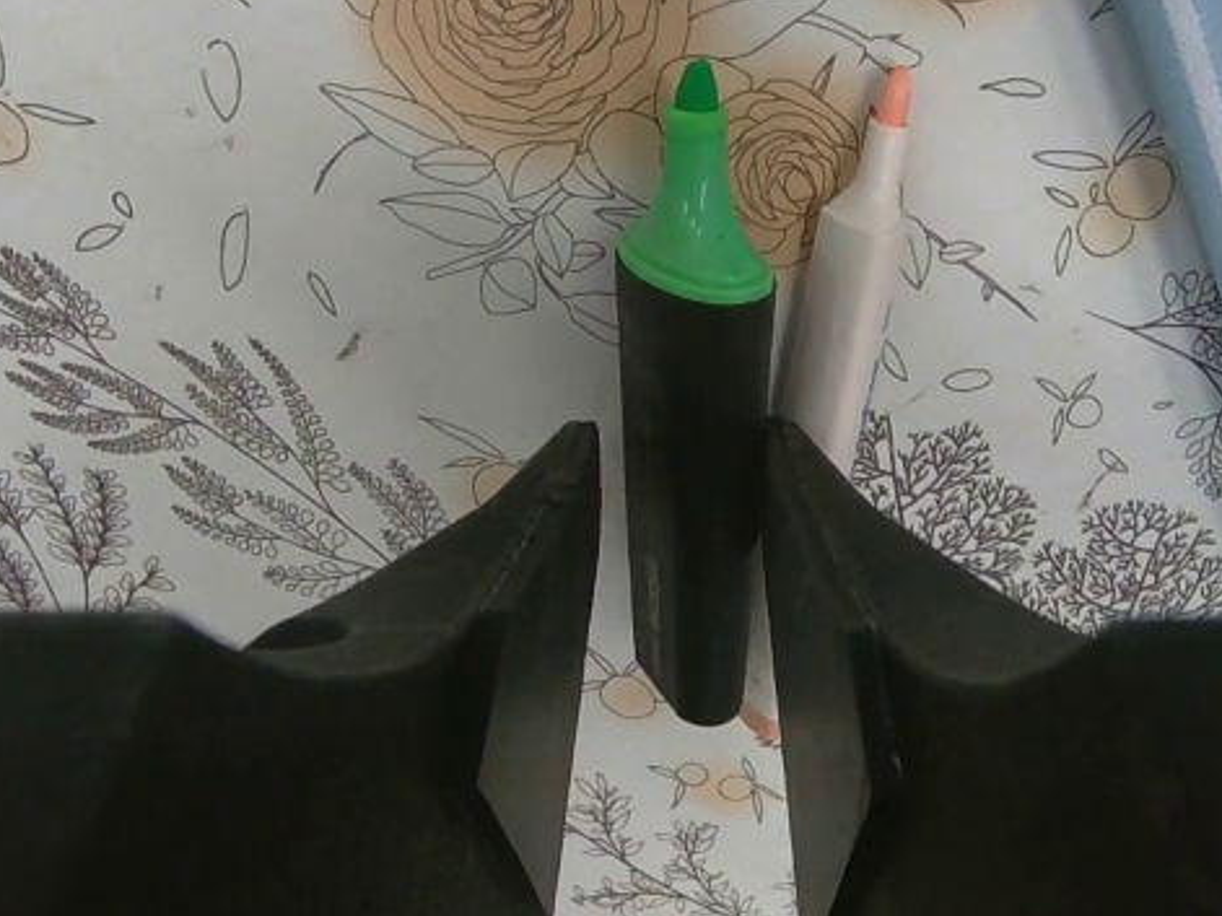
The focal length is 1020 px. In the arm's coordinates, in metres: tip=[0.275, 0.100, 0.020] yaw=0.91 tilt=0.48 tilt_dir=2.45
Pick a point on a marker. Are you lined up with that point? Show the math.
Marker: at (696, 286)
Where the gripper would land: (679, 443)
Offset right in the image ≈ 0.001 m
Offset up in the image ≈ 0.029 m
Image right, in the arm's axes = (cos(yaw), sin(yaw)) = (cos(0.91), sin(0.91)) = (0.614, 0.790)
Image up, in the arm's axes = (-sin(yaw), cos(yaw)) = (-0.790, 0.614)
Move = offset right · image right + offset up · image up = 0.001 · (0.614, 0.790) + 0.029 · (-0.790, 0.614) = (-0.022, 0.019) m
Target = tip + move = (0.275, 0.100) + (-0.022, 0.019) = (0.253, 0.119) m
Distance to move = √((-0.022)² + 0.019²) = 0.029 m
Lined up (within 0.02 m)? 0.029 ≥ 0.02, so no
